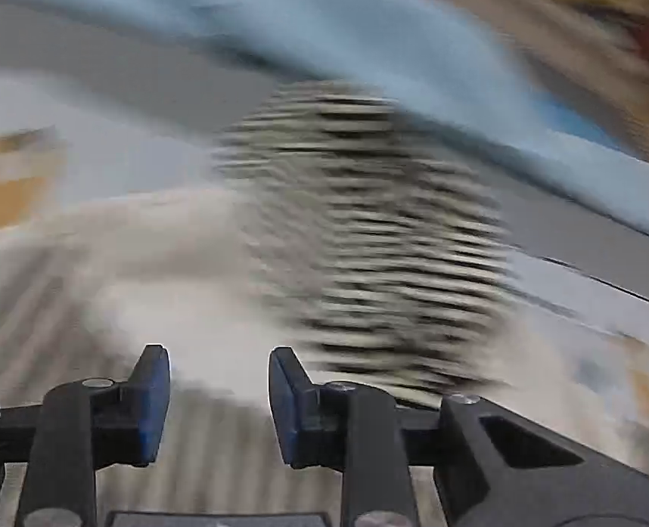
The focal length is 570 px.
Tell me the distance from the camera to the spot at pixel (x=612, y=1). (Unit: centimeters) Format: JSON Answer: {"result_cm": 121.2}
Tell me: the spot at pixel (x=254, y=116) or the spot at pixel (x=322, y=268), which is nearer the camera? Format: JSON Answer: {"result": "spot at pixel (x=322, y=268)"}
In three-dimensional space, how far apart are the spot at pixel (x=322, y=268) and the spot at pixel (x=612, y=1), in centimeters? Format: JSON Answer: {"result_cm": 130.7}
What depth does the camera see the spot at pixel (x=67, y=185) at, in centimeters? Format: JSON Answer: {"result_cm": 36.4}
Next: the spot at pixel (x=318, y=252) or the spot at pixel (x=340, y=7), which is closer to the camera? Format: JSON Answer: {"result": "spot at pixel (x=318, y=252)"}
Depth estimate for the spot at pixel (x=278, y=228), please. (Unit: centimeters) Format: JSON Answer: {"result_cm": 39.2}
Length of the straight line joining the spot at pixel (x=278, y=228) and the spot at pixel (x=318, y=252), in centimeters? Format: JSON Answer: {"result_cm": 3.5}
